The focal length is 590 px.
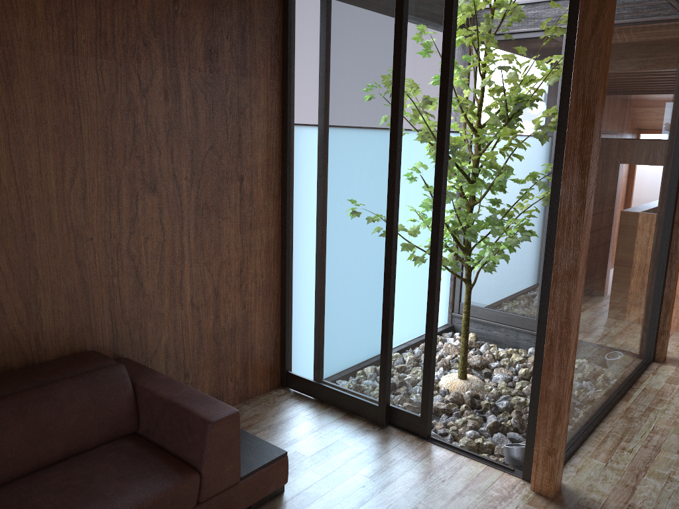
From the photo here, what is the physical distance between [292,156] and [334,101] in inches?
16.1

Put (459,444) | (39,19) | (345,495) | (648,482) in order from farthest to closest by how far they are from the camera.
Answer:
(459,444) > (648,482) > (345,495) > (39,19)

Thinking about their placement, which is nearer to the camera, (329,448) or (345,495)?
(345,495)

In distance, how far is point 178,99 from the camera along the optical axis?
2.69 metres

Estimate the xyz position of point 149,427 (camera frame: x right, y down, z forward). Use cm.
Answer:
(-78, 67, 230)

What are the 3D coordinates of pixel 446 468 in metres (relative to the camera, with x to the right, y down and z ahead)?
(0.45, 0.97, 2.69)

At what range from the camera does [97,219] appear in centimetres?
247

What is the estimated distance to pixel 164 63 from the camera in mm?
2604

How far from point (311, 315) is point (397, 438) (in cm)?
81

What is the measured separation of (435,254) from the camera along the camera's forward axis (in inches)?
109

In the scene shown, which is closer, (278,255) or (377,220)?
(377,220)

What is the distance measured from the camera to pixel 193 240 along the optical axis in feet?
9.42

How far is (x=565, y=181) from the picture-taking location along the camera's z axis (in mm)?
2269

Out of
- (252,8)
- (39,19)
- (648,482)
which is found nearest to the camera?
(39,19)

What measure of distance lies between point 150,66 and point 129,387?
136 cm

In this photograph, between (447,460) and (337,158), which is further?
(337,158)

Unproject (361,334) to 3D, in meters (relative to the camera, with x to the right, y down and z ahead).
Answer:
(0.06, 0.40, 3.08)

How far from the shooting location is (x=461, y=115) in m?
3.52

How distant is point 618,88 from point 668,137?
3.88ft

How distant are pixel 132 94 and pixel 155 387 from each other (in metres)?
1.23

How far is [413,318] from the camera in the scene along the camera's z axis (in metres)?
2.91

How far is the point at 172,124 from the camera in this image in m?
2.68

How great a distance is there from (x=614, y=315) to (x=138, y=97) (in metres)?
2.62
